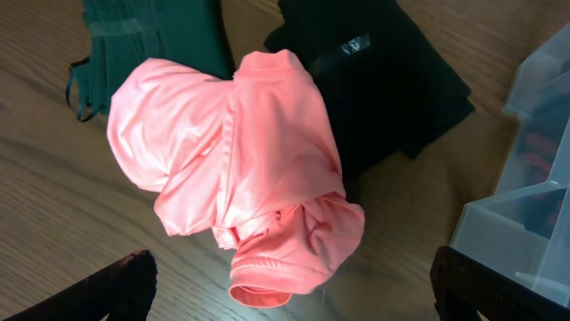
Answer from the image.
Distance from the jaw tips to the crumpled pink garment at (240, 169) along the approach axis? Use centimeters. 12.8 cm along the approach axis.
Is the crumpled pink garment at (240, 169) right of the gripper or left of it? Left, no doubt.
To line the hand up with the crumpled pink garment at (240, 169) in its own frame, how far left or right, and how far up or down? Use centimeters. You'd move 3.5 cm to the left and 3.3 cm down.
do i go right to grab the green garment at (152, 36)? no
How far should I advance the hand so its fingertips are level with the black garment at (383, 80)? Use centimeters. 18.7 cm from the fingertips.
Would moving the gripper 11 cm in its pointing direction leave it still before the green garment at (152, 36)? yes
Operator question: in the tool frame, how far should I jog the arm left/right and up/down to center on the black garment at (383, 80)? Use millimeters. To line the gripper up with the black garment at (383, 80) in its own frame, it should move 85 mm to the right and 24 mm up.
